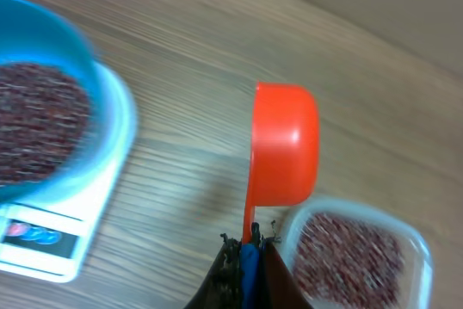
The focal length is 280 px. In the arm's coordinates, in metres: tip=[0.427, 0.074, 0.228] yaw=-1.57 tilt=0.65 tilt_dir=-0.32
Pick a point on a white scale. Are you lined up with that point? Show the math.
White scale: pixel (40, 228)
Spot straight below the gripper: (209, 219)
Offset right in the image ≈ -0.162 m
Offset up in the image ≈ -0.007 m
Image right, in the arm's axes = (cos(yaw), sin(yaw)) = (cos(-1.57), sin(-1.57)) = (0.001, -1.000)
Image up, in the arm's axes = (-sin(yaw), cos(yaw)) = (1.000, 0.001)
Move = offset right · image right + offset up · image up = -0.162 · (0.001, -1.000) + (-0.007) · (1.000, 0.001) = (-0.007, 0.162) m
Goal = tip + move = (0.427, 0.074) + (-0.007, 0.162) = (0.420, 0.236) m
Length of the move = √((-0.007)² + 0.162²) = 0.162 m
Lined up (within 0.02 m)? 0.162 ≥ 0.02, so no
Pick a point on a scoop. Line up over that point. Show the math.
Scoop: pixel (285, 122)
Spot straight below the gripper: (209, 219)
Offset right in the image ≈ 0.014 m
Offset up in the image ≈ 0.051 m
Image right, in the arm's axes = (cos(yaw), sin(yaw)) = (cos(-1.57), sin(-1.57)) = (0.001, -1.000)
Image up, in the arm's axes = (-sin(yaw), cos(yaw)) = (1.000, 0.001)
Move = offset right · image right + offset up · image up = 0.014 · (0.001, -1.000) + 0.051 · (1.000, 0.001) = (0.051, -0.014) m
Goal = tip + move = (0.427, 0.074) + (0.051, -0.014) = (0.478, 0.060) m
Length of the move = √(0.051² + (-0.014)²) = 0.053 m
Already lined up (within 0.02 m)? 0.053 ≥ 0.02, so no
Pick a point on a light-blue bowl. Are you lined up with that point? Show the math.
Light-blue bowl: pixel (28, 34)
Spot straight below the gripper: (209, 219)
Offset right in the image ≈ -0.172 m
Offset up in the image ≈ 0.166 m
Image right, in the arm's axes = (cos(yaw), sin(yaw)) = (cos(-1.57), sin(-1.57)) = (0.001, -1.000)
Image up, in the arm's axes = (-sin(yaw), cos(yaw)) = (1.000, 0.001)
Move = offset right · image right + offset up · image up = -0.172 · (0.001, -1.000) + 0.166 · (1.000, 0.001) = (0.166, 0.172) m
Goal = tip + move = (0.427, 0.074) + (0.166, 0.172) = (0.593, 0.246) m
Length of the move = √(0.166² + 0.172²) = 0.239 m
Lined up (within 0.02 m)? 0.239 ≥ 0.02, so no
